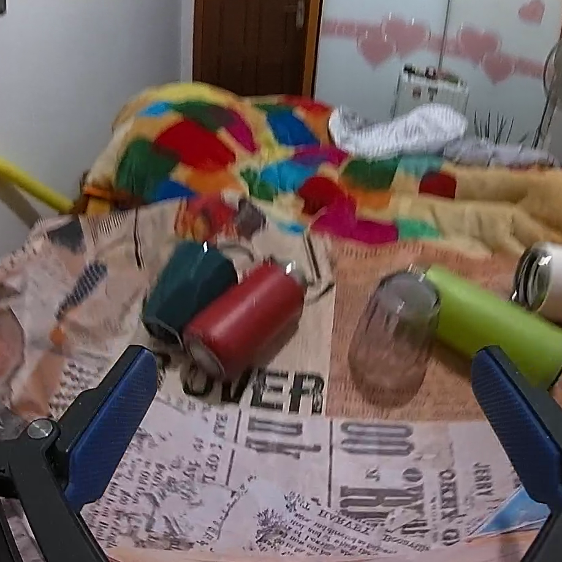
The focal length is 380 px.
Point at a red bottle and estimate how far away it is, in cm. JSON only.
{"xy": [237, 327], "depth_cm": 29.1}
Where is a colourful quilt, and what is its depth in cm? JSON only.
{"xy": [182, 139], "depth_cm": 71.5}
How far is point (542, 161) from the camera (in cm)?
80.6
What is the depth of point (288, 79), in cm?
258.3
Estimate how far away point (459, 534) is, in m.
0.196
